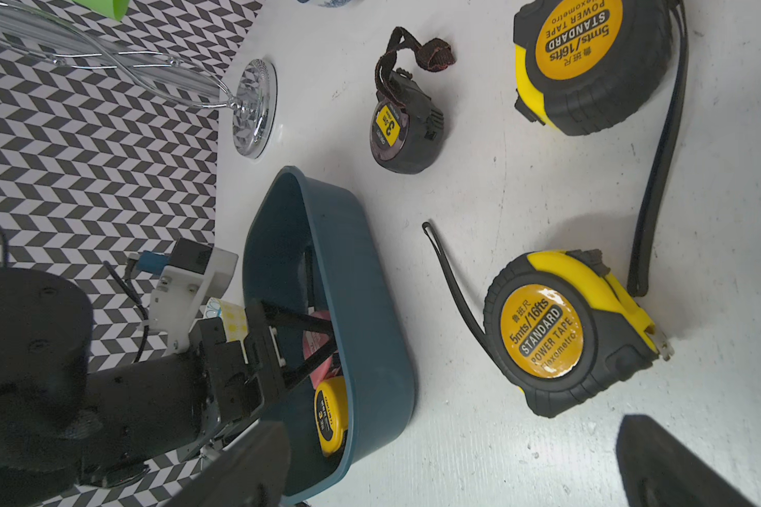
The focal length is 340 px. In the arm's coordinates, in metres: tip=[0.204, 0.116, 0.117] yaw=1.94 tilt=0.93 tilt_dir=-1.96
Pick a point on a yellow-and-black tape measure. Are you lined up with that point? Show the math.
Yellow-and-black tape measure: at (568, 333)
Where the gripper would land if lowered vertically: (563, 377)
Offset right in the picture ~ 0.003 m
Offset up in the picture ~ 0.018 m
Picture right, in the arm's axes = (cos(yaw), sin(yaw)) = (cos(1.94), sin(1.94)) = (-0.361, 0.933)
Picture up, in the arm's axes = (-sin(yaw), cos(yaw)) = (-0.933, -0.361)
Move = offset right * picture right + offset up * picture up = 0.003 * (-0.361, 0.933) + 0.018 * (-0.933, -0.361) = (-0.018, -0.004) m
Goal = tip + move = (0.204, 0.116) + (-0.018, -0.004) = (0.186, 0.112) m
Length of the move = sqrt((-0.018)**2 + (-0.004)**2) = 0.018 m
Lined up (within 0.02 m)? 0.018 < 0.02, so yes
